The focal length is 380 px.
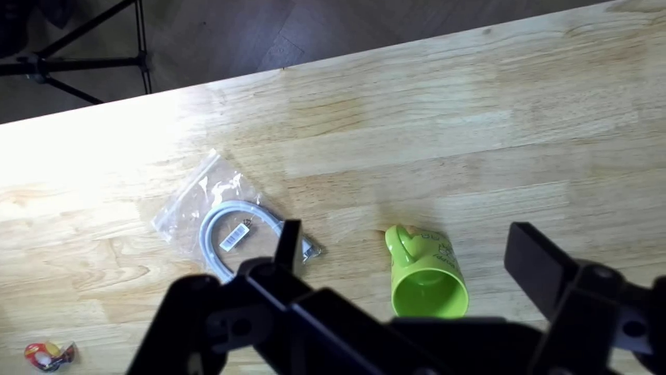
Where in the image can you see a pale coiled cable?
[240, 207]

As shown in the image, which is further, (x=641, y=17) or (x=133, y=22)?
(x=133, y=22)

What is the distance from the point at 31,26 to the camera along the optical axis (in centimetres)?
144.6

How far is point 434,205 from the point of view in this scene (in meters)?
0.49

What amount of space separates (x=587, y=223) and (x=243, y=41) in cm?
119.7

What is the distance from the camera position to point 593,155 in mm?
445

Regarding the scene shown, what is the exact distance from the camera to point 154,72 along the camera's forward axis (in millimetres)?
1405

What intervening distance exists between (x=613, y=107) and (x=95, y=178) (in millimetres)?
663

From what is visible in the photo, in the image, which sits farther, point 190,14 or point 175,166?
point 190,14

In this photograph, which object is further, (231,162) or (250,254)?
(250,254)

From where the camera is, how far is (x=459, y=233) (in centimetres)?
50.0

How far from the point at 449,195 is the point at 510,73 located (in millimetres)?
157

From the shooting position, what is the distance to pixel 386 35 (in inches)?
49.46

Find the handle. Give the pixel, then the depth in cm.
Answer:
[399, 247], 43.4 cm

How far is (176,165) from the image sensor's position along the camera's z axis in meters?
0.52

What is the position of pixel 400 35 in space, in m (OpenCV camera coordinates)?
(0.214, -0.506, 1.251)

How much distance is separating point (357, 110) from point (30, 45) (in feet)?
5.36

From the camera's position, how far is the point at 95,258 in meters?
0.59

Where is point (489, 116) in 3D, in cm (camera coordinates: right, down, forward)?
(18.0, -8.5, 44.5)
